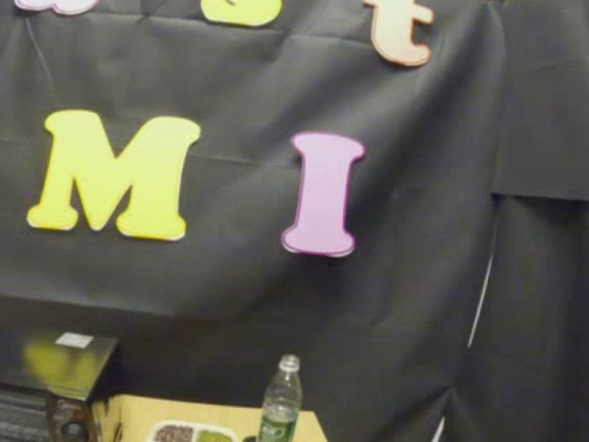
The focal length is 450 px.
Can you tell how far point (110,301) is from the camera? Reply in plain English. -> The photo places point (110,301) at a depth of 0.853 m.
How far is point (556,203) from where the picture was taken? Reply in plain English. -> Seen from the camera, point (556,203) lies at a depth of 0.863 m.
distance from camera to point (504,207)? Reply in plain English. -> Point (504,207) has a depth from the camera of 1.019 m.
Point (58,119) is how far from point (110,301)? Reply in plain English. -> Going straight from point (110,301) to point (58,119) covers 0.471 m.
